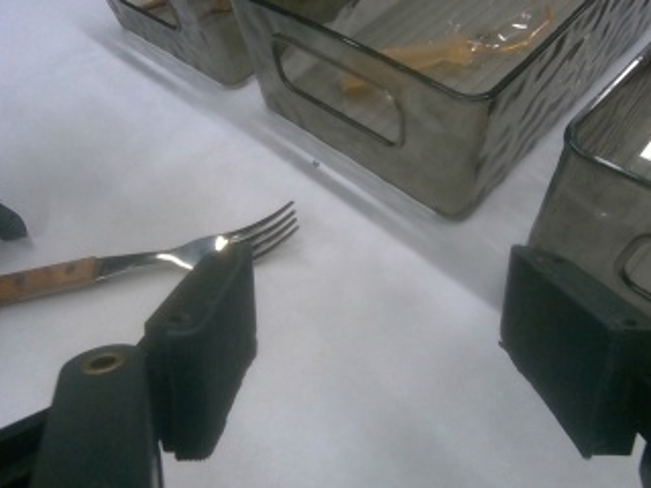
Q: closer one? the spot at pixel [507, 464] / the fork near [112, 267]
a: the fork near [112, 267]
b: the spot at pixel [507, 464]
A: b
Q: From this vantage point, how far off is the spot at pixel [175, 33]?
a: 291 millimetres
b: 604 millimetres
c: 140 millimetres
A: a
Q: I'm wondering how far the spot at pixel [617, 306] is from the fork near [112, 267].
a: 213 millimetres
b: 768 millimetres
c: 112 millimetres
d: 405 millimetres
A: a
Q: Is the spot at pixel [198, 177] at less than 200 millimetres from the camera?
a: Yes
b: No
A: b
